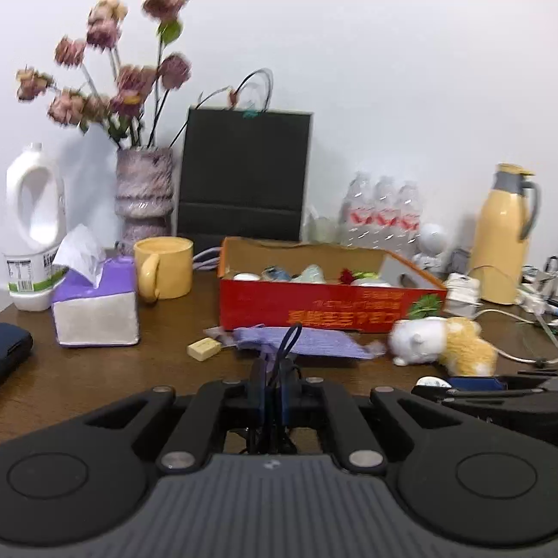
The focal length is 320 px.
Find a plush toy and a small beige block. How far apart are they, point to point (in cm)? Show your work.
Plush toy: at (443, 343), depth ≈ 33.3 cm
Small beige block: at (203, 348), depth ≈ 33.4 cm
Difference in the image plane ≈ 27.2 cm
Depth difference = 33.4 − 33.3 = 0.1 cm
Straight-line distance = √(difference in the image plane² + depth difference²) = √(27.2² + 0.1²) = 27.2 cm
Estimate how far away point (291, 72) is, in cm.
60.9
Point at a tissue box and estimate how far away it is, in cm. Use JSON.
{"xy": [96, 309], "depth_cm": 30.5}
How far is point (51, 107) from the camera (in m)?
0.39
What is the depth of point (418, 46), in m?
0.58
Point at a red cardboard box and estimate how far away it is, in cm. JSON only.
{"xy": [331, 307], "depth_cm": 39.8}
